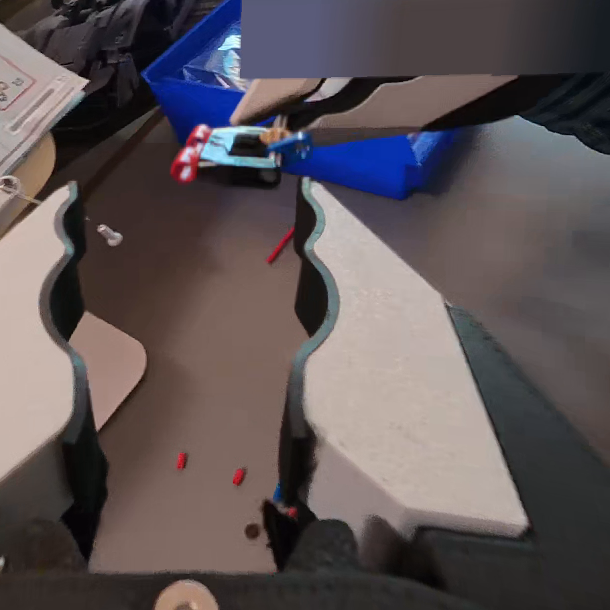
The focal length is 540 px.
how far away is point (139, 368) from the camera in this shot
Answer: 42.5 cm
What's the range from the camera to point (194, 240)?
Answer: 50.9 cm
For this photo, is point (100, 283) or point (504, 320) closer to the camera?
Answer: point (504, 320)
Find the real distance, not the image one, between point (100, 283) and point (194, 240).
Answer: 10.0 cm
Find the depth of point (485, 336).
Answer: 9.5 cm
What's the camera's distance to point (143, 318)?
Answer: 46.0 cm
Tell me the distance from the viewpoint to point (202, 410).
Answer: 40.3 cm
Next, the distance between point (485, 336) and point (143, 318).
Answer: 40.3 cm
